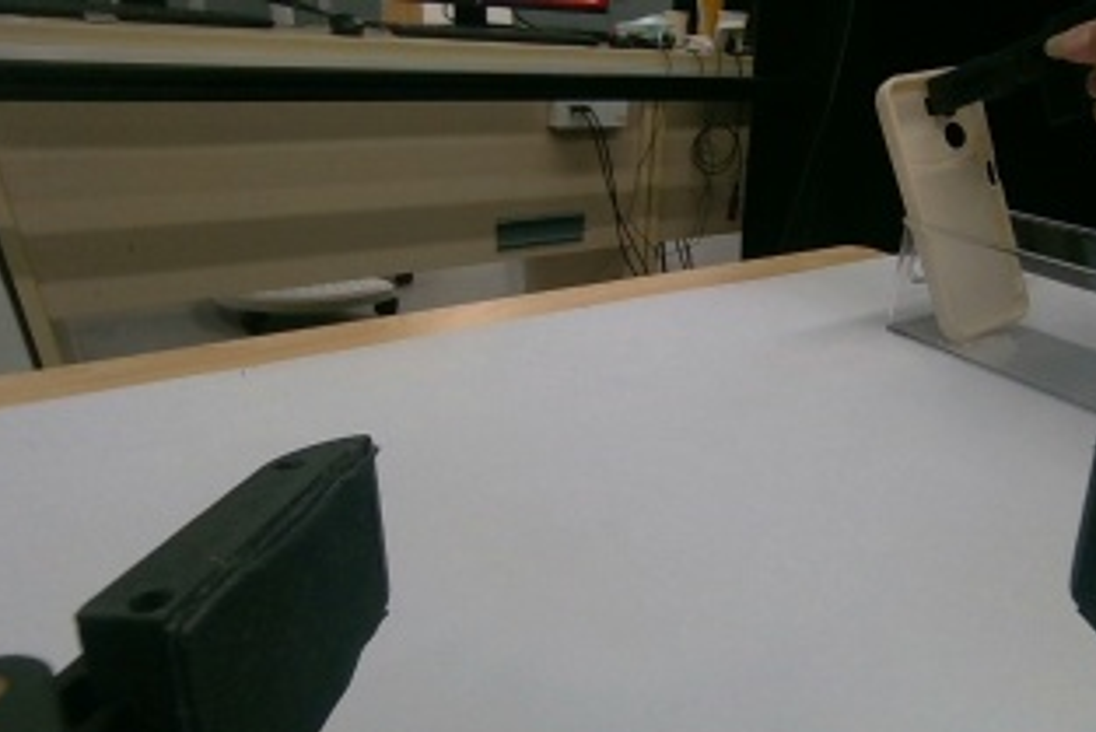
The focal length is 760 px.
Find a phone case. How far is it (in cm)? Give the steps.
Location: (940, 148)
Edges: (920, 73), (991, 330)
Size in the image = sqrt((991 - 920)^2 + (330 - 73)^2) = 267 px
Real size ≈ 16.8 cm
Depth = focal length * real size / size in the image = 760 * 16.8 / 267 = 47.8 cm
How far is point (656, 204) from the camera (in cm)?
174.7
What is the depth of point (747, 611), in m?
0.25
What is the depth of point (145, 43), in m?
1.08
